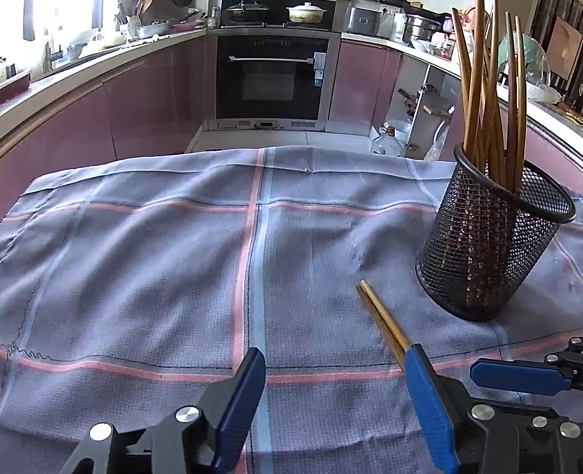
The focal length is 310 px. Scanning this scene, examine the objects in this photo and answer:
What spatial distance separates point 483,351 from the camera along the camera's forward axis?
0.163m

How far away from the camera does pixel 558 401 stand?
0.126 metres

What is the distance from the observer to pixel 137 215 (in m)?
0.238

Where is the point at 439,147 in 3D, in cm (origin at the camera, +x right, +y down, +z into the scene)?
(69.1, -44.8, 134.0)

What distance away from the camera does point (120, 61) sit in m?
0.773

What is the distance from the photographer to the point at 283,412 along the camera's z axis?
0.135 m

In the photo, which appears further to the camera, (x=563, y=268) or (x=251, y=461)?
(x=563, y=268)

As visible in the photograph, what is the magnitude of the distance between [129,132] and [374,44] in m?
1.684

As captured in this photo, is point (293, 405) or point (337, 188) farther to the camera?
point (337, 188)

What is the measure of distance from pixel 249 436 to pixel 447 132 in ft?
4.585

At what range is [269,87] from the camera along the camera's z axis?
205.3 centimetres

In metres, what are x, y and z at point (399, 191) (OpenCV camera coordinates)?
(0.106, -0.047, 0.297)

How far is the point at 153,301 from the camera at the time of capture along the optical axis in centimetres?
17.9

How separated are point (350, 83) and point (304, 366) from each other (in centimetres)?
223.6

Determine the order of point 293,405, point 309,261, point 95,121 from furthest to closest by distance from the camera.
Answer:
point 95,121, point 309,261, point 293,405

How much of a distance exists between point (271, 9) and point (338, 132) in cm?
112.4

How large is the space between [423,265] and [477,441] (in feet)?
0.534

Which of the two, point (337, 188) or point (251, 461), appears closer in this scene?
point (251, 461)

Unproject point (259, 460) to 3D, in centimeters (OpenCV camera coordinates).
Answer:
(-1.8, 9.9, 11.5)

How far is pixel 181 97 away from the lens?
155.9 cm

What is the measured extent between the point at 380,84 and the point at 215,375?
2.306m

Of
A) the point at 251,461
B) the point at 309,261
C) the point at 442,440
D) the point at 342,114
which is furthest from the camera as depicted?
the point at 342,114

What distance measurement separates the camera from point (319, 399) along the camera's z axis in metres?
0.141
